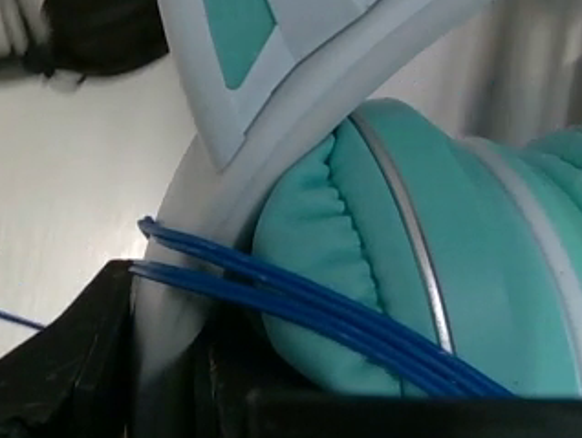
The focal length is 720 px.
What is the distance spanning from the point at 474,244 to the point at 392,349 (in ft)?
0.057

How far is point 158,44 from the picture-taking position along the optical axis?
30.2 centimetres

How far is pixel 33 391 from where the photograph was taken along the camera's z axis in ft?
0.261

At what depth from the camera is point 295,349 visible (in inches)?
3.65

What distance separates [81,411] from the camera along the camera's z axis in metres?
0.077

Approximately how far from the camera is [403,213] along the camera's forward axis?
0.308 feet

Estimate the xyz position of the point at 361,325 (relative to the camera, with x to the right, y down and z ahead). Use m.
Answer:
(0.008, 0.013, 0.090)

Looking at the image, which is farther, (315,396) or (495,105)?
(495,105)

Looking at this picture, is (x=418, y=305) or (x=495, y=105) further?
(x=495, y=105)

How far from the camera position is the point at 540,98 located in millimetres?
386

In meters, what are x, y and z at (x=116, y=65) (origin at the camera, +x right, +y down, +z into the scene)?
(-0.075, -0.066, 0.302)

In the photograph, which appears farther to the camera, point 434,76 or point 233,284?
point 434,76

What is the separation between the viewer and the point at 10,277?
0.357 metres

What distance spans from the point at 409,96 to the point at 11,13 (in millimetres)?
200

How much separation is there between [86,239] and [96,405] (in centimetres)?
29.0

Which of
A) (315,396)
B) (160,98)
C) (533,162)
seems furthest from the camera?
(160,98)

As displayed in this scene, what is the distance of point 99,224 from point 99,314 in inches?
10.23

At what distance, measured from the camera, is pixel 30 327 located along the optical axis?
0.361m

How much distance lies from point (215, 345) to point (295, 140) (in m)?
0.030

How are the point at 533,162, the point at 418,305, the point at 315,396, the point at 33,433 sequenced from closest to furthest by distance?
the point at 315,396 < the point at 33,433 < the point at 418,305 < the point at 533,162

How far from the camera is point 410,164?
9.9cm

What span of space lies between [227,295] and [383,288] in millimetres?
20

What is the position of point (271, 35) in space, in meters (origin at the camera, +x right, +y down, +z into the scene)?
(-0.003, -0.023, 0.090)
